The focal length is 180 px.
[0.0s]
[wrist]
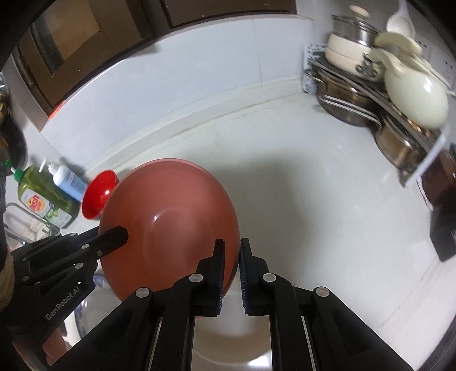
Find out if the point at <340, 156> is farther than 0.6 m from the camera no
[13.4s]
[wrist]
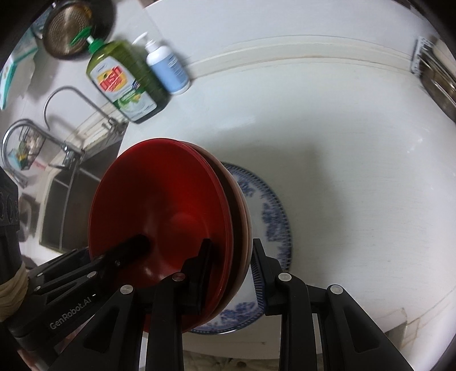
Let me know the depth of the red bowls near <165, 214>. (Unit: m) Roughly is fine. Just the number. 0.15
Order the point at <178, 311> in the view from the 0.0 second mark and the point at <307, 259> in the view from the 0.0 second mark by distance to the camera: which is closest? point at <178, 311> in the view from the 0.0 second mark
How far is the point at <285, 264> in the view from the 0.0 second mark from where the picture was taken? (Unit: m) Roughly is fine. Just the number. 0.23
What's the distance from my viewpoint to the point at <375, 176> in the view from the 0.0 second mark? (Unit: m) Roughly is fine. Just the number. 0.26
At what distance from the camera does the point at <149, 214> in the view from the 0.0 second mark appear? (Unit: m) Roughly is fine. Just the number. 0.15
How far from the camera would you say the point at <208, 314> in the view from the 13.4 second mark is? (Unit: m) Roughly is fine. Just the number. 0.07
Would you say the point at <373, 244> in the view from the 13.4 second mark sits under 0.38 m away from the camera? yes
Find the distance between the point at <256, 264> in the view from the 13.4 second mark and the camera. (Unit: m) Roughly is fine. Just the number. 0.09
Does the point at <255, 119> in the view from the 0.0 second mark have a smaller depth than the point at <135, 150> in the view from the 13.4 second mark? no
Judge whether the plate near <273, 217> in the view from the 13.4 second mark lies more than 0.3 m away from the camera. no
